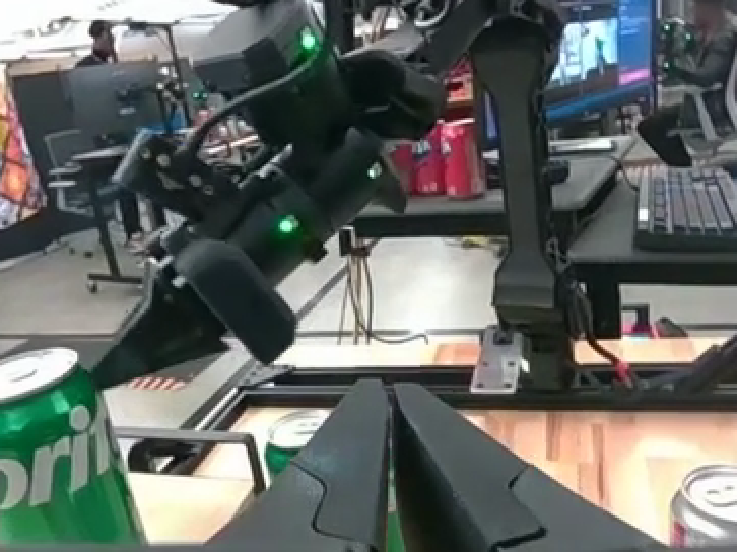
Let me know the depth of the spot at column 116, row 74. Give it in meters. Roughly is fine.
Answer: About 4.00 m.
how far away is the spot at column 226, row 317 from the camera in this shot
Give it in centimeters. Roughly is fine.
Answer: Maybe 29 cm.
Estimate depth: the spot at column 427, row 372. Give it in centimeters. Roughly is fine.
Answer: About 80 cm from the camera.
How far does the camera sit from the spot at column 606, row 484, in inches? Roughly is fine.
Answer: 23 in or so.
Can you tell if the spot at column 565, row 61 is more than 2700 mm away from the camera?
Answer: no
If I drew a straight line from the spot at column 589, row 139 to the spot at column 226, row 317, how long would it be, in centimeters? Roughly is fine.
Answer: Just about 134 cm.
